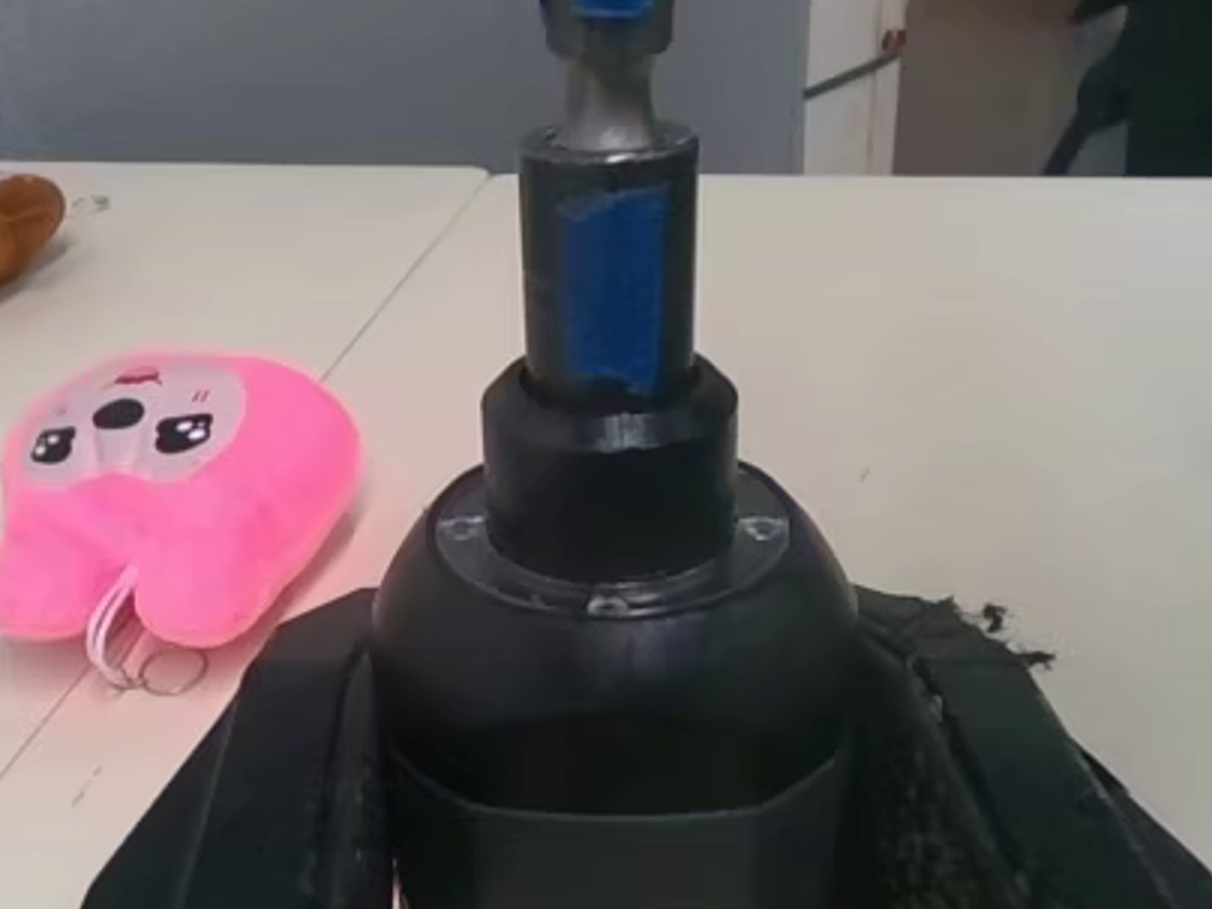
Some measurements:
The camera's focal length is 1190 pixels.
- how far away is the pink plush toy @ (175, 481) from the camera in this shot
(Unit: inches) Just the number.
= 11.0
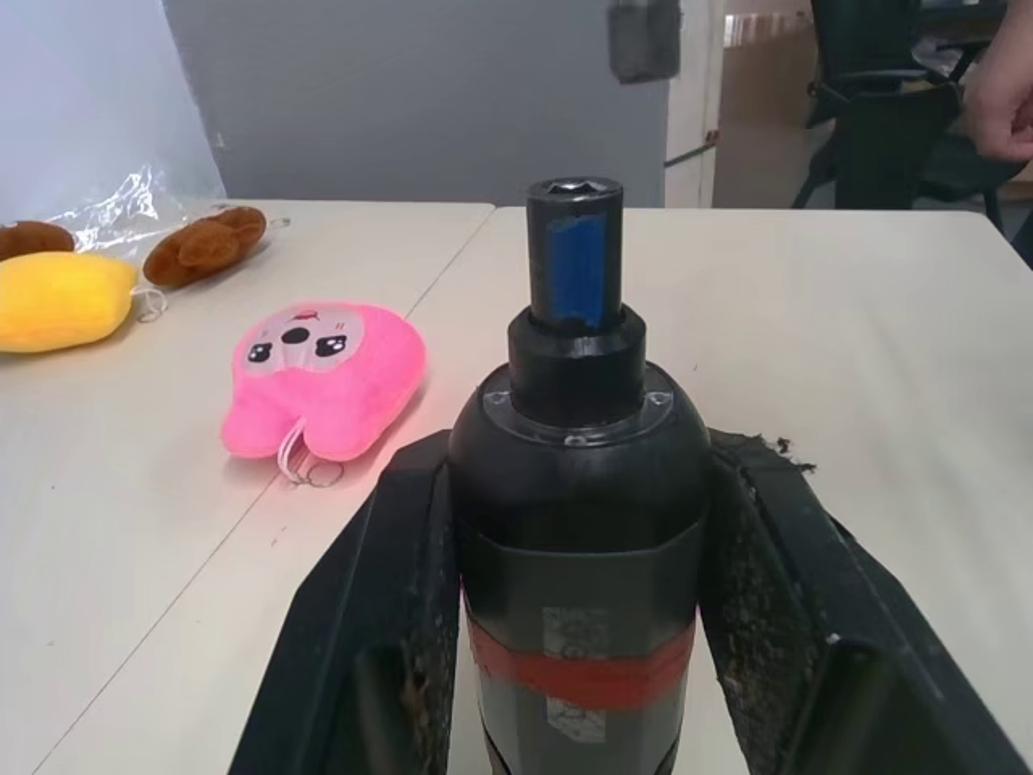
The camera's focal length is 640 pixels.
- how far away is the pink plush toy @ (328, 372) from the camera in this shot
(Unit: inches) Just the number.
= 11.0
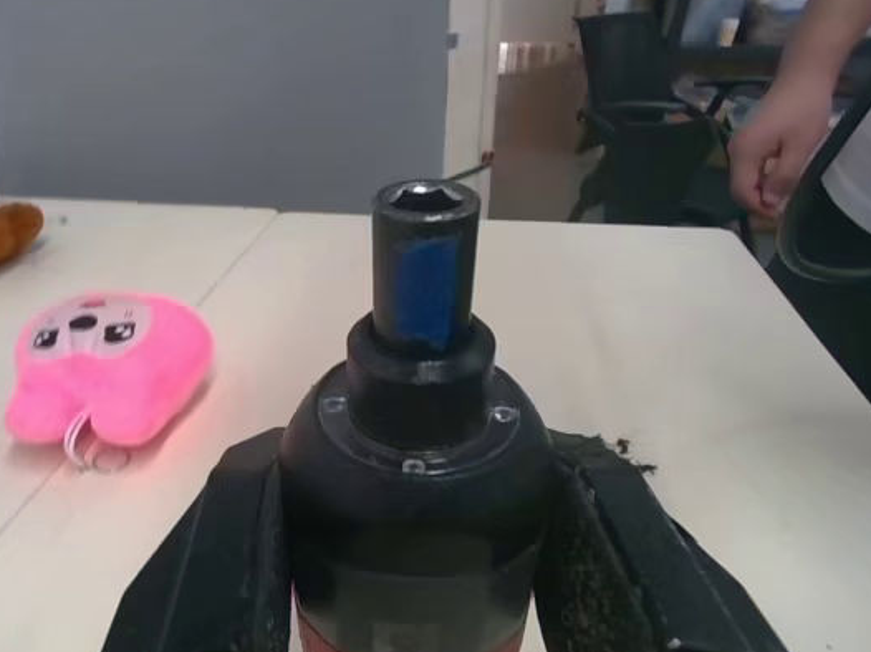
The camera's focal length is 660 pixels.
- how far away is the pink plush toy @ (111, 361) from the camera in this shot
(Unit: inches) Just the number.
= 11.4
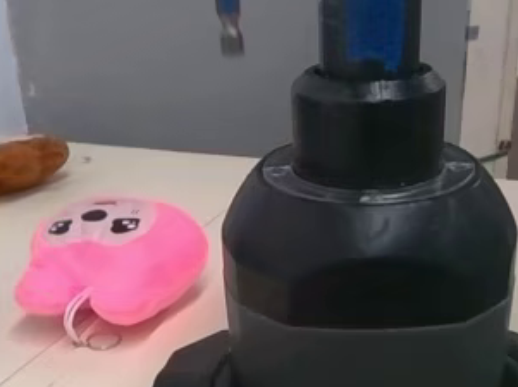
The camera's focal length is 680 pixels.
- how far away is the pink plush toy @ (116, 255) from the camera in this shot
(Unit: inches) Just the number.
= 12.9
